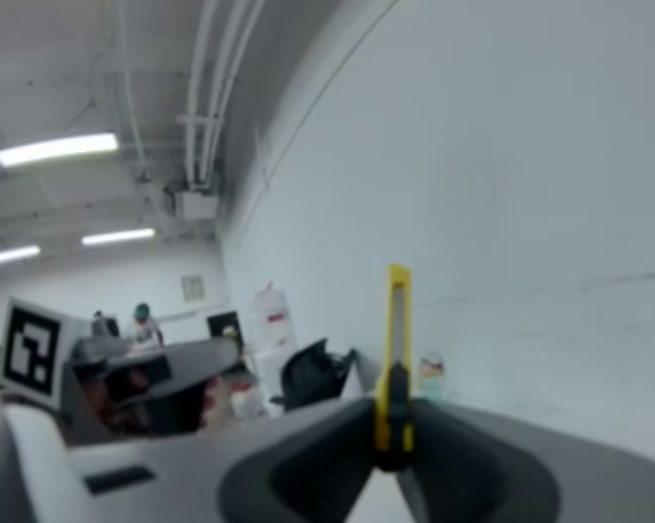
Question: Please estimate how far the thin yellow utility knife at column 396, row 351 lies from the surface at column 545, row 90.
Answer: The distance of the thin yellow utility knife at column 396, row 351 from the surface at column 545, row 90 is about 633 mm.

Question: From the camera's viewpoint, is the thin yellow utility knife at column 396, row 351 closer in than the surface at column 200, row 278? True or false?
Answer: True

Question: Estimate how far from the lens the surface at column 398, row 212 is.
Answer: The surface at column 398, row 212 is at a depth of 806 mm.

Question: Are the camera and the surface at column 608, row 373 separated by more than 190 mm? True or false?
Answer: True

Question: Which object lies further away from the lens, the surface at column 329, row 322 or the surface at column 261, row 400?
Answer: Comparing how far the surface at column 329, row 322 and the surface at column 261, row 400 are from the camera, the farther is the surface at column 261, row 400.

Question: Give me the range from the camera to the surface at column 545, row 90.
Answer: Seen from the camera, the surface at column 545, row 90 lies at a depth of 354 mm.

Question: How far does the surface at column 371, row 259 lie from the point of view of this shot?
Answer: The range from the camera to the surface at column 371, row 259 is 970 mm.

Question: I want to know how far the surface at column 398, row 212 is from the surface at column 261, row 400.
Answer: Taking depth into account, the surface at column 398, row 212 and the surface at column 261, row 400 are 2219 mm apart.

